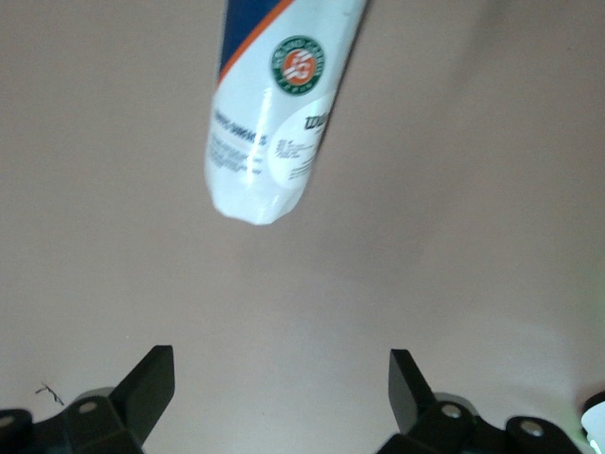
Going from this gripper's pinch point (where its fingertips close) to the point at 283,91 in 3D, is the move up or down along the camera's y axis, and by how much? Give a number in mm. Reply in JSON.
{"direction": "up", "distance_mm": 136}

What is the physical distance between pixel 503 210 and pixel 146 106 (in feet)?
1.00

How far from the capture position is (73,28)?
255 millimetres

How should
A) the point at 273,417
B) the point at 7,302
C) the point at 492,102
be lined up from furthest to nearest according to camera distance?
the point at 273,417
the point at 7,302
the point at 492,102

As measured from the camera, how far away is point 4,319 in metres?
0.52

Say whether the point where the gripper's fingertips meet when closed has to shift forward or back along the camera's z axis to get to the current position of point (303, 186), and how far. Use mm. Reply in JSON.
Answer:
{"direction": "forward", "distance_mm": 99}

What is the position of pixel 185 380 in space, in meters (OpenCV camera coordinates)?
(-0.191, 0.238, 0.581)

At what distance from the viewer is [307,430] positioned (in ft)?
2.15

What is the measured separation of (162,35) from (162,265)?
0.791 ft

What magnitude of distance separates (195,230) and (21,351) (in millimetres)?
449

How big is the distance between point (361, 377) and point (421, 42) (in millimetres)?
431

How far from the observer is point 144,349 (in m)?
0.53

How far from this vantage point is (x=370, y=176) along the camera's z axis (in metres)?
0.30

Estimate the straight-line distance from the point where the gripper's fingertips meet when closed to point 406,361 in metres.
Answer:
0.06

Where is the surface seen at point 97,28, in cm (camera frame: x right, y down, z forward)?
(-14.5, -14.1, 25.3)

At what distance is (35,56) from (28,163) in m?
0.11

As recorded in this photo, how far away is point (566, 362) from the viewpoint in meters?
0.44

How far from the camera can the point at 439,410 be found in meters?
0.11

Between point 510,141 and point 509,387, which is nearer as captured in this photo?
point 510,141

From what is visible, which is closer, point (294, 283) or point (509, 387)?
point (294, 283)

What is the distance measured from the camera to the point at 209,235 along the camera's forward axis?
0.37m

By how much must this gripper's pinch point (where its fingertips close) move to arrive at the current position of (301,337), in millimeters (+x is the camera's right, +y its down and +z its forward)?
(5, 73, 302)

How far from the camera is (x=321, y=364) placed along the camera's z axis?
0.50m

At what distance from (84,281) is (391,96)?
409mm

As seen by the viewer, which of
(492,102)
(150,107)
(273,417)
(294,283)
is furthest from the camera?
(273,417)

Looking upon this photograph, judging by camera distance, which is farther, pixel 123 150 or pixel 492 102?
pixel 123 150

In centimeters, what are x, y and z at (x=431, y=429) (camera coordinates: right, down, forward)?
(3.3, 5.2, 9.6)
